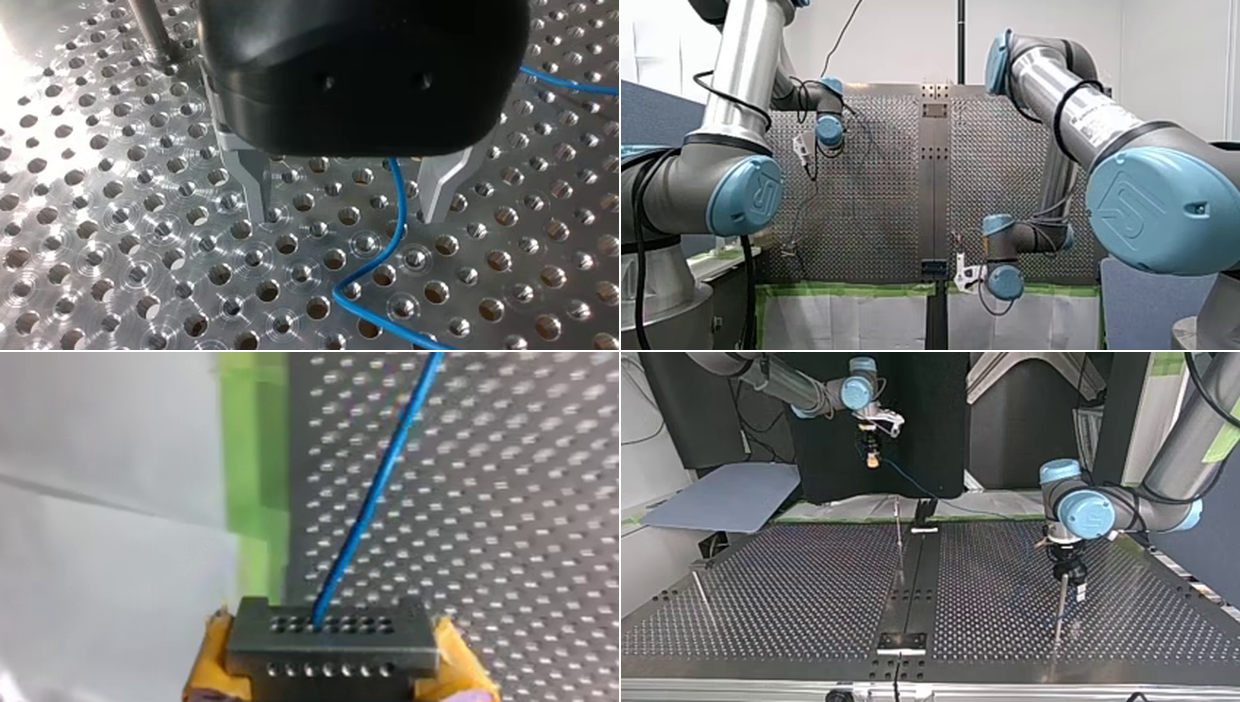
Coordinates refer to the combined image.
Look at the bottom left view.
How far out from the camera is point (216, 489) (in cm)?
46.0

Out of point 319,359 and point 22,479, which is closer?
point 319,359

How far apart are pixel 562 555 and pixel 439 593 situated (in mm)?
89

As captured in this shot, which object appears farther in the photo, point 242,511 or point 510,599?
point 242,511

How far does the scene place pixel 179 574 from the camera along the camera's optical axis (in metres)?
0.51

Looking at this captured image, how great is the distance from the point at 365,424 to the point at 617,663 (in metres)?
0.24

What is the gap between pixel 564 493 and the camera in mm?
378

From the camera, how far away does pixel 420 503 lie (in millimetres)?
411

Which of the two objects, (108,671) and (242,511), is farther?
(108,671)

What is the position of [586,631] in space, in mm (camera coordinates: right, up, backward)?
(193, -73, -410)

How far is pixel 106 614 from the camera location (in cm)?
56.6

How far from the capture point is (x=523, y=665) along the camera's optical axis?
1.429ft

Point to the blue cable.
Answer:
(384, 469)

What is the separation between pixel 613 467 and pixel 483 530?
8.8cm

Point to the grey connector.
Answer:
(331,643)

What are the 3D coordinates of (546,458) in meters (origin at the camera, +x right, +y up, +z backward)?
(0.150, 0.044, -0.377)

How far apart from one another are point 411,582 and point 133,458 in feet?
0.78

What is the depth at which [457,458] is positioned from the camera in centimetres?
39.1

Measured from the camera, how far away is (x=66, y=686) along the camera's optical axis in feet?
2.12
